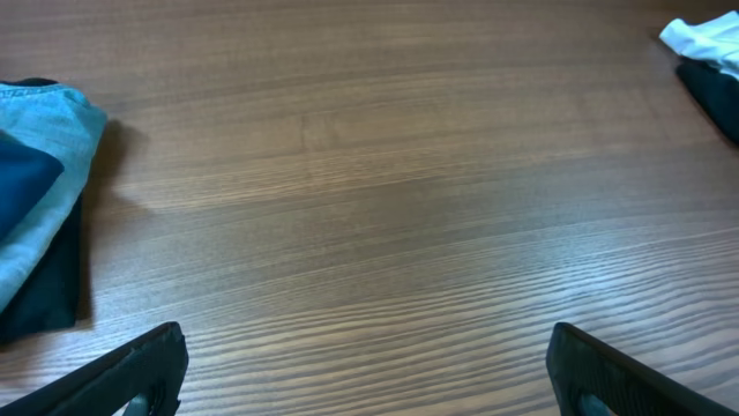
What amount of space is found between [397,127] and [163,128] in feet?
0.849

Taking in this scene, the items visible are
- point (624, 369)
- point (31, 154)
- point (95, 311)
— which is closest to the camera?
point (624, 369)

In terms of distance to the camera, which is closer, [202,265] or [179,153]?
[202,265]

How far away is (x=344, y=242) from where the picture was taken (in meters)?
0.373

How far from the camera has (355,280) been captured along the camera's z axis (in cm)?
35.8

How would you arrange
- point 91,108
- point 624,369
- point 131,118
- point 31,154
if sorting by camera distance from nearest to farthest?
point 624,369 → point 31,154 → point 91,108 → point 131,118

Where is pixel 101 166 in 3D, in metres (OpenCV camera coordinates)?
(-0.272, -0.042, 0.374)

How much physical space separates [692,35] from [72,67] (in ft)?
2.718

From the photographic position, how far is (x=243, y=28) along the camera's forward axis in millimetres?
478

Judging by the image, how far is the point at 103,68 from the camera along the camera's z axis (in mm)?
425

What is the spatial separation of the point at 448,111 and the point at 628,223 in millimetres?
244

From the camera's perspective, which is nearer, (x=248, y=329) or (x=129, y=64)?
(x=248, y=329)

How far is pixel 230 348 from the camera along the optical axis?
12.57 inches

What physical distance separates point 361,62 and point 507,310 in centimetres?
34.0

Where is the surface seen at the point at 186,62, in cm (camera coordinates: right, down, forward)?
(-22.0, -17.4, 44.3)

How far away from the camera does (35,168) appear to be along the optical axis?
27.9 centimetres

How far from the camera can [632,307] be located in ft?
1.252

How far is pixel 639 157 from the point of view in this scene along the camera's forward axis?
470 millimetres

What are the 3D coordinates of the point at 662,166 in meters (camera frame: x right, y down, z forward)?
(0.368, -0.053, 0.468)

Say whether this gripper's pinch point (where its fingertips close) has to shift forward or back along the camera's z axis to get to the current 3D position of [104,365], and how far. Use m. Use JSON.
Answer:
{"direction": "back", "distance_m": 0.026}

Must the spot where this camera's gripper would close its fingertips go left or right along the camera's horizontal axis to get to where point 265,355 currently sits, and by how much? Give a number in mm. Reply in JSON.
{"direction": "left", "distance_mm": 90}

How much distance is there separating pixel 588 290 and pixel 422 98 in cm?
28.5

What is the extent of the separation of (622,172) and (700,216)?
0.331ft

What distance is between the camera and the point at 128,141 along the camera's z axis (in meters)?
0.390

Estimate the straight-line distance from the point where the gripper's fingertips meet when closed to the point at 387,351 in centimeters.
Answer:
25.7

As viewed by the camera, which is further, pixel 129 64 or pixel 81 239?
pixel 129 64

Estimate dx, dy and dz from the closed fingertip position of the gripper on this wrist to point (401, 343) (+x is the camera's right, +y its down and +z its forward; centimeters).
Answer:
(2.9, 8.8, 24.4)
